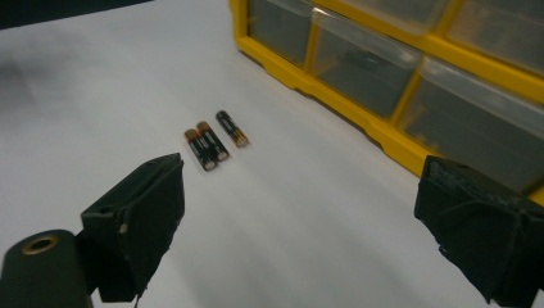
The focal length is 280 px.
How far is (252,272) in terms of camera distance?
205mm

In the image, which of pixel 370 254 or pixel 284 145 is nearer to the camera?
pixel 370 254

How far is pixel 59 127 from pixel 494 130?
401mm

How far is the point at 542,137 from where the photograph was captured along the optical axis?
0.191 m

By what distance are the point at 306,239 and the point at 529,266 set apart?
0.568ft

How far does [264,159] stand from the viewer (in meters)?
0.279

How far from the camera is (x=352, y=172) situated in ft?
0.902

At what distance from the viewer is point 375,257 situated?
0.719ft

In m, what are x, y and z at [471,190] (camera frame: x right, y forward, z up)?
(0.051, 0.071, -0.009)

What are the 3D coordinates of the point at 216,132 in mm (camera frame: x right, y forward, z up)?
(-59, 300, 22)

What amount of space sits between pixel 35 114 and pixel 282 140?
0.878ft

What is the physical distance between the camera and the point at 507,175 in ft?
0.729

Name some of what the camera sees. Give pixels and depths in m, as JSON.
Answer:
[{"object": "batteries", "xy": [212, 143], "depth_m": 0.271}]

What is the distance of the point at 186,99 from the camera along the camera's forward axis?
1.094 feet

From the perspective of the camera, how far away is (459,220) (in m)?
0.073

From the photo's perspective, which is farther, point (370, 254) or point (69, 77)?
point (69, 77)

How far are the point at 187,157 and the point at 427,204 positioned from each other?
9.07 inches

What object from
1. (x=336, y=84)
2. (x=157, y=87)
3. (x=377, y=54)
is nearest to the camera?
(x=377, y=54)
